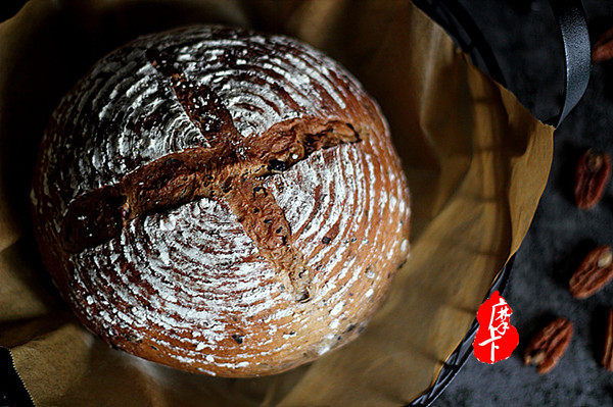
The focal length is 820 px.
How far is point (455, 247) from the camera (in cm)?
49.5
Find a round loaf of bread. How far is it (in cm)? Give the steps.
Location: (219, 200)
Endpoints: (38, 157), (406, 249)
Span in the image = √((406 - 38)² + (249 - 157)²) = 379 px
Physical span ≈ 20.5 cm
Depth = focal length · physical span / span in the image = 820 · 20.5 / 379 = 44.4 cm
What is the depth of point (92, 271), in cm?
44.4
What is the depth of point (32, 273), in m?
0.496
